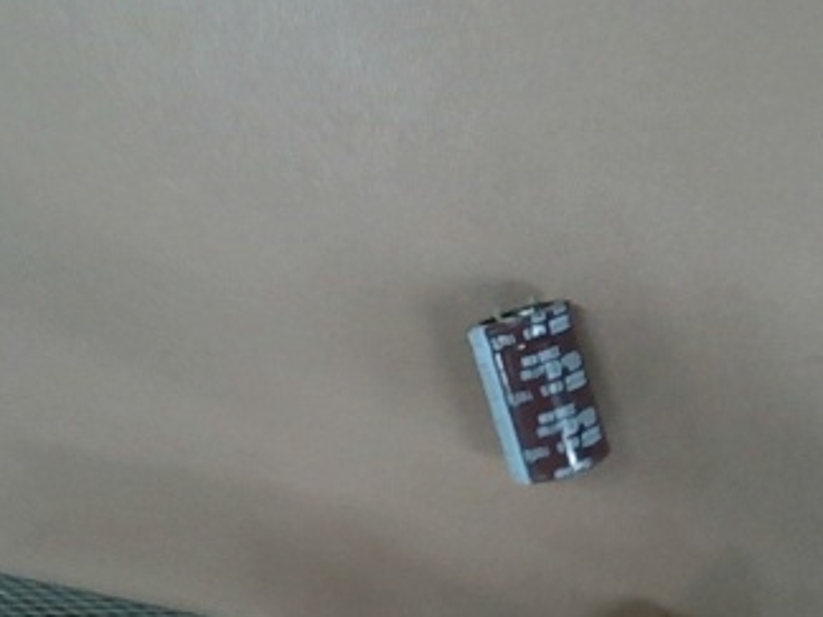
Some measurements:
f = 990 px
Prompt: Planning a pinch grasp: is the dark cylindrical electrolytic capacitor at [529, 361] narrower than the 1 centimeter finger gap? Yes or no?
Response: No

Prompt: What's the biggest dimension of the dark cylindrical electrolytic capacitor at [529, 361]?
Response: 4.7 centimeters

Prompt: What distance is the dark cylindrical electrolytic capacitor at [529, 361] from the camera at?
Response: 26.8 centimeters

